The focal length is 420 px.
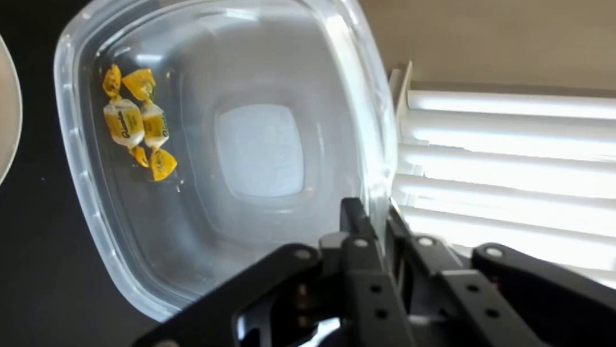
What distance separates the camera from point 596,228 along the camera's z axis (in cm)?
107.9

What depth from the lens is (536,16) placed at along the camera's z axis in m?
1.09

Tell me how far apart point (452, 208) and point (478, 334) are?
118.5cm

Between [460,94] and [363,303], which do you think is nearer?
[363,303]

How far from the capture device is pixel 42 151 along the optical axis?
1.087 feet

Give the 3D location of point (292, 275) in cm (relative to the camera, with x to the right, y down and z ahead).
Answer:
(-0.4, 2.7, 11.0)

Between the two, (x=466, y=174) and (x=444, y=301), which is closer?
(x=444, y=301)

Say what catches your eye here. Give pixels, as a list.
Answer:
- container (259, 151)

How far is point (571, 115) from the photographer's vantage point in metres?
1.05

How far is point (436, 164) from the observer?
119.5 cm

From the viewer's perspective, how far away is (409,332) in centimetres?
8.2

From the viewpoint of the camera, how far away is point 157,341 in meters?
0.09

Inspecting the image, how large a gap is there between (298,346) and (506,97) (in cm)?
112.5

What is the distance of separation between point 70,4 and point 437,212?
1.07 meters

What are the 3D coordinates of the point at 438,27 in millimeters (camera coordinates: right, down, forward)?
(360, -402, 1177)

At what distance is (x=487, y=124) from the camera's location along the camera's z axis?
1115 millimetres

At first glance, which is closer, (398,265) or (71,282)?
(398,265)

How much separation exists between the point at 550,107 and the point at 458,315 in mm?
1134
